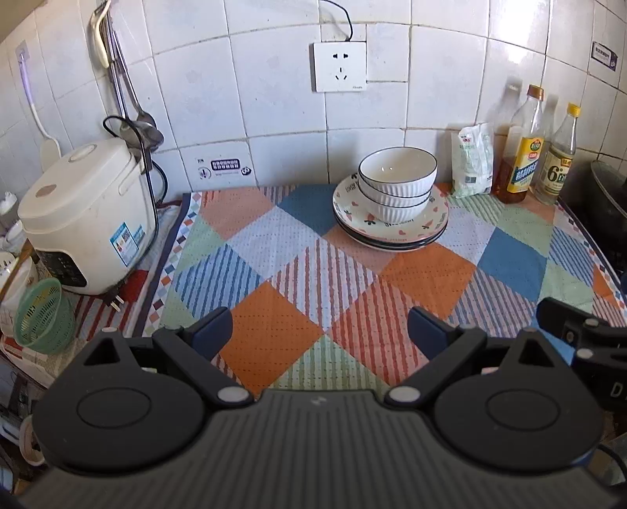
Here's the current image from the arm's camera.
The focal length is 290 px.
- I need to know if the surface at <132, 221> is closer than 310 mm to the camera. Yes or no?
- no
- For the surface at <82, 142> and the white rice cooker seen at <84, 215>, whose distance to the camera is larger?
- the surface at <82, 142>
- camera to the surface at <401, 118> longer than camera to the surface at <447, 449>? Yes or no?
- yes
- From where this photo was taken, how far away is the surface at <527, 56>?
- 369 mm
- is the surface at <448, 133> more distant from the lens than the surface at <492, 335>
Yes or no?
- yes
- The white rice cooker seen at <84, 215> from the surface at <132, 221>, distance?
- 110 mm
